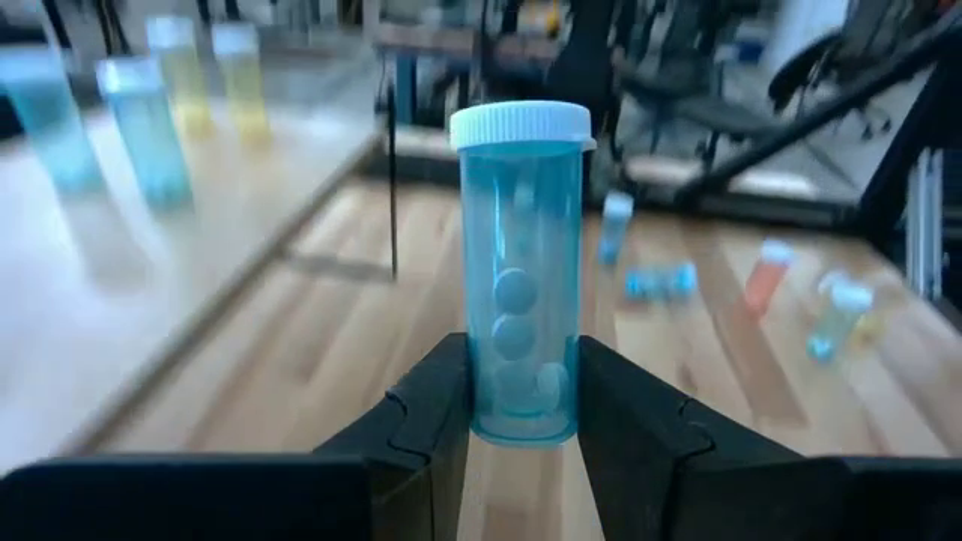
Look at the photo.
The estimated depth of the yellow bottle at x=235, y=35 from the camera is 30.0 centimetres.
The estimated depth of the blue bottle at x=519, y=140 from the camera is 8.6 centimetres.
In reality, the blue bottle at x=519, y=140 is 2.2 centimetres wide.
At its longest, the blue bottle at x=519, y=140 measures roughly 6.3 centimetres.
